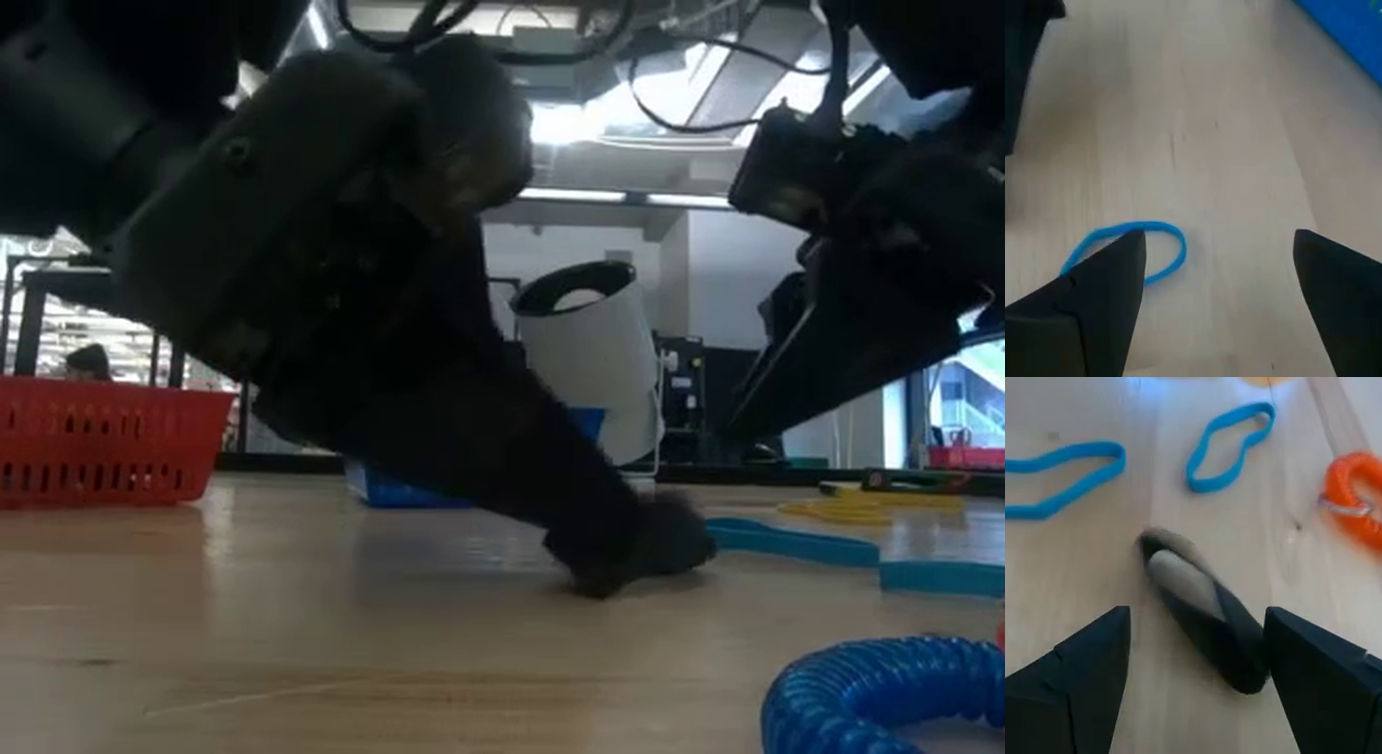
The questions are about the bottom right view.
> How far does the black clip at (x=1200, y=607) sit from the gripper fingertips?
It measures 0.007 meters.
